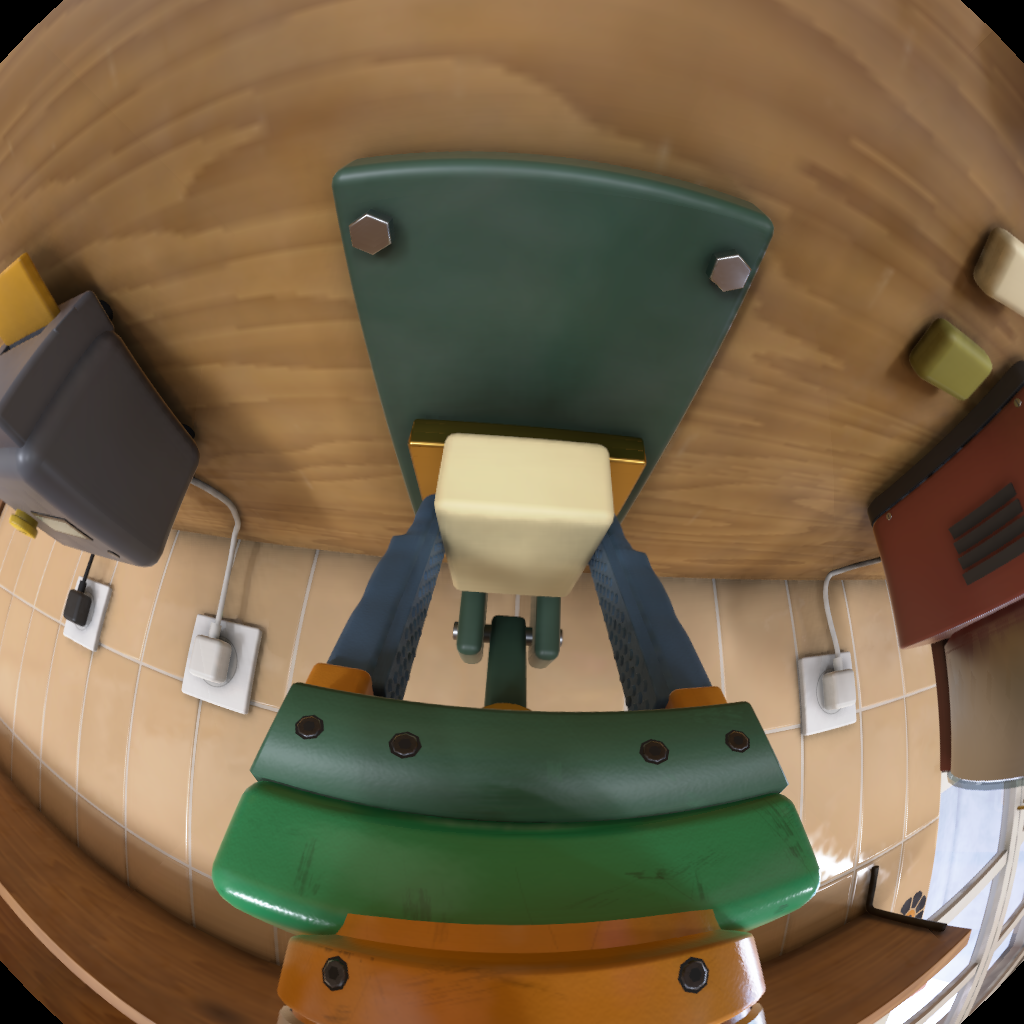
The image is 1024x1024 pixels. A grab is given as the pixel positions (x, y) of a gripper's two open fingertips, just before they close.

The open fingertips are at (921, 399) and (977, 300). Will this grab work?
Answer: Yes

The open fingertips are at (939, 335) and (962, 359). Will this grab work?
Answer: No

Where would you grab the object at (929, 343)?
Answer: [[920, 387], [974, 315]]

